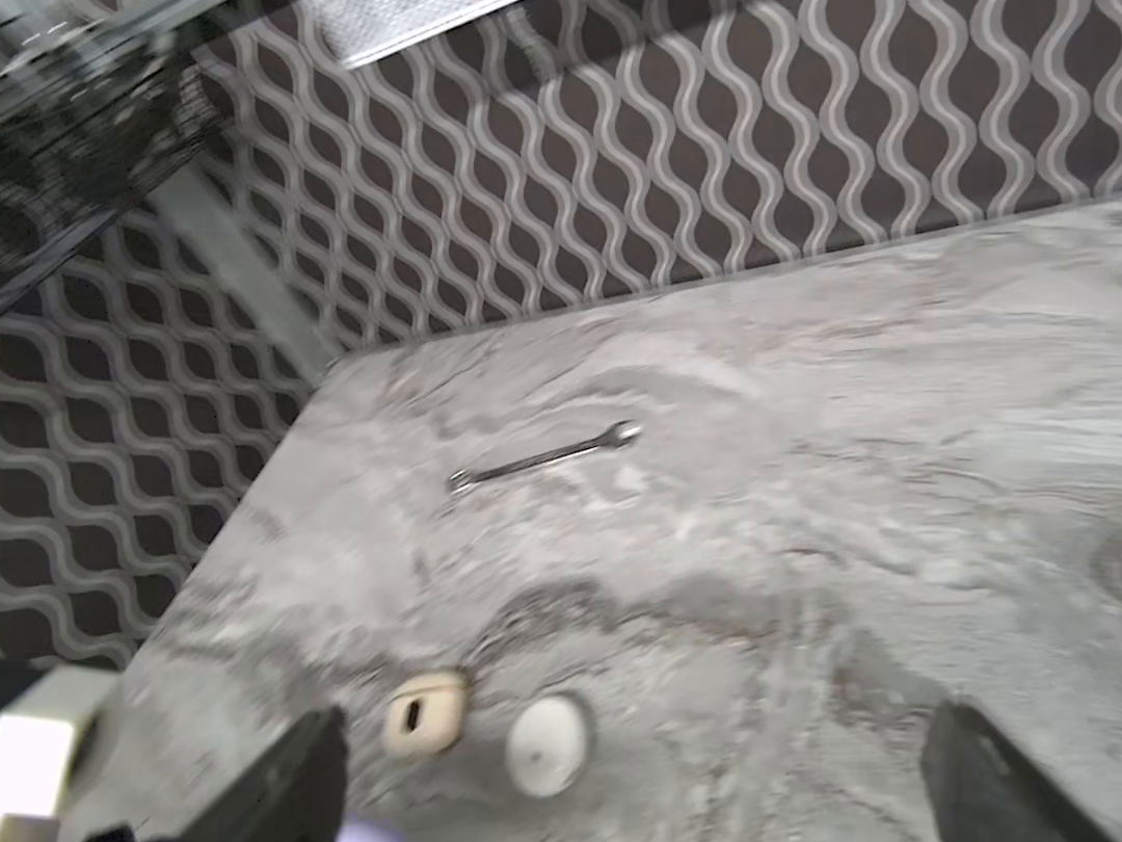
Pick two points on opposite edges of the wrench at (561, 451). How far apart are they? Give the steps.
Real size ≈ 18.4 cm
Endpoints: (448, 486), (641, 428)
Size in pixels = √((641 − 448)² + (486 − 428)²) = 202 px
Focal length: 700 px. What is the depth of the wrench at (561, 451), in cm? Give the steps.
Depth = focal length × real size ÷ size in pixels = 700 × 18.4 ÷ 202 = 63.8 cm
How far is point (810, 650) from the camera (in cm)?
39.6
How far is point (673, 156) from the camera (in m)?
0.661
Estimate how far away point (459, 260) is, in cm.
79.9
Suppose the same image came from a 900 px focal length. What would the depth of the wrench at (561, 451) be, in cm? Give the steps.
Depth = focal length × real size ÷ size in pixels = 900 × 18.4 ÷ 202 = 82.0 cm
